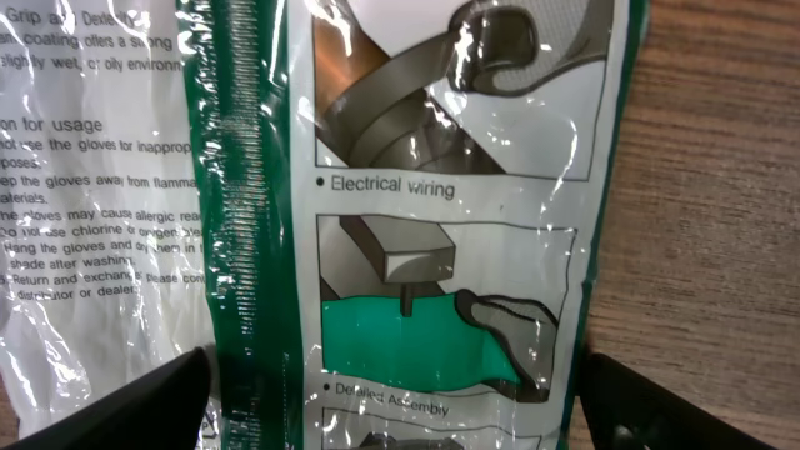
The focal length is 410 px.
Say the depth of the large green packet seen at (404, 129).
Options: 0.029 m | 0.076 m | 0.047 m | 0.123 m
0.076 m
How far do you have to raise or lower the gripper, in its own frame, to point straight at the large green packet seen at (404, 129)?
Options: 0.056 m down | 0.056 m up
0.056 m up
